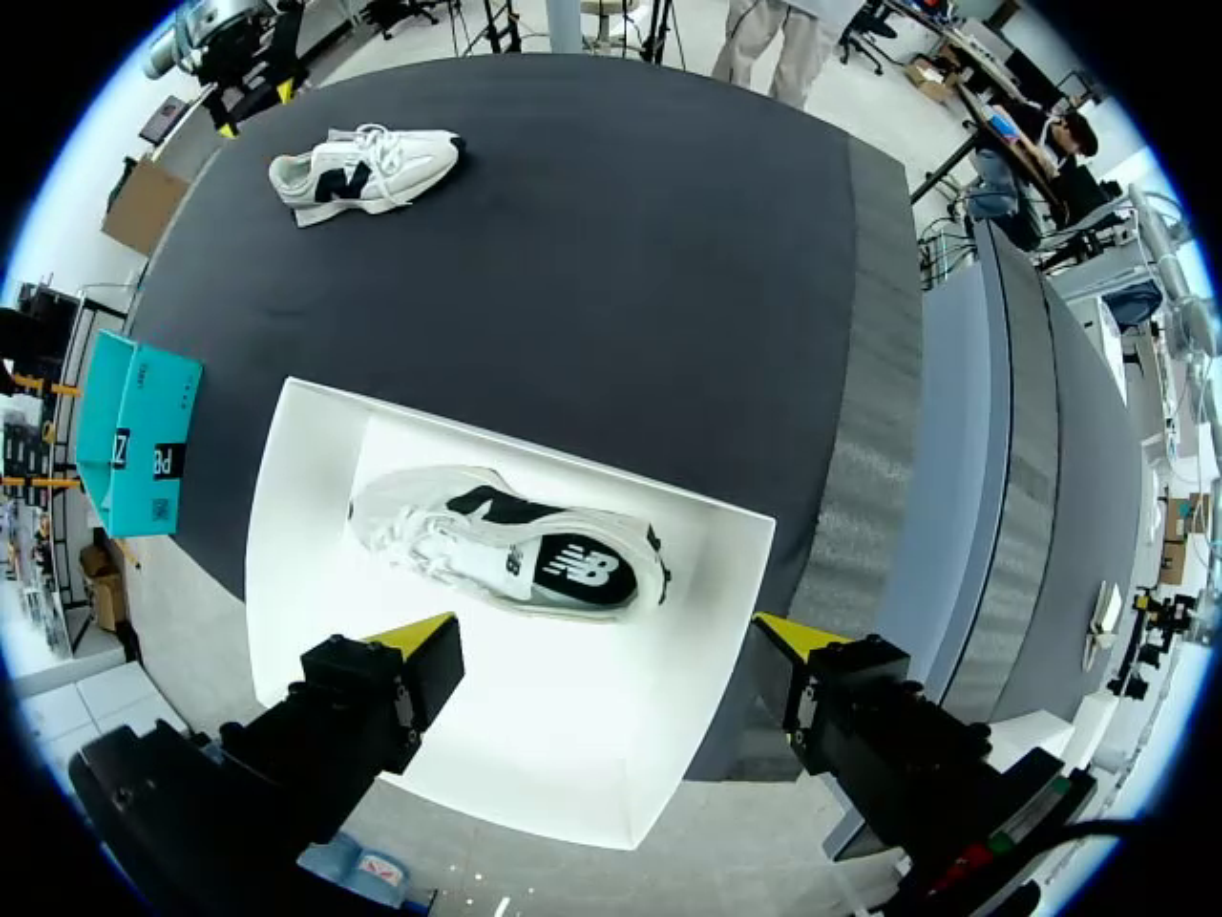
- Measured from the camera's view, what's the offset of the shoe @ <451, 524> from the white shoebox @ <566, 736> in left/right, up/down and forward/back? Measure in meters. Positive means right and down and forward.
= [-0.075, -0.244, -0.072]
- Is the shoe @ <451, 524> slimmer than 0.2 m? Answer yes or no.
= yes
